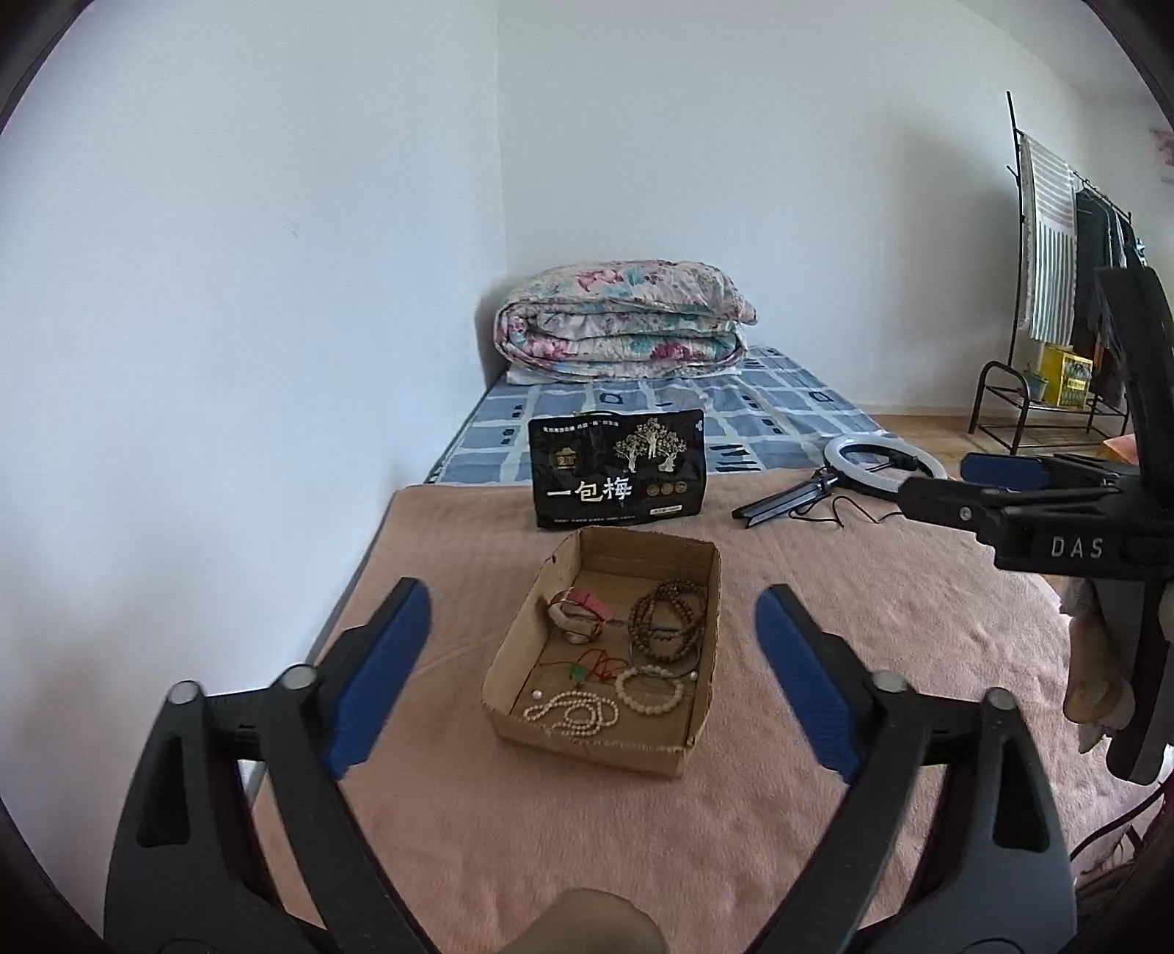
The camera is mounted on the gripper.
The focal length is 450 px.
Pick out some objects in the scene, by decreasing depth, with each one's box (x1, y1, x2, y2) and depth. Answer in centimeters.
1. folded floral quilt: [495, 260, 756, 382], 119.8 cm
2. white ring light: [824, 434, 949, 500], 61.9 cm
3. black snack bag: [529, 409, 706, 529], 58.9 cm
4. cardboard box: [482, 527, 721, 777], 51.9 cm
5. brown bead bracelet: [629, 580, 707, 663], 42.4 cm
6. white bead necklace: [522, 691, 619, 737], 35.7 cm

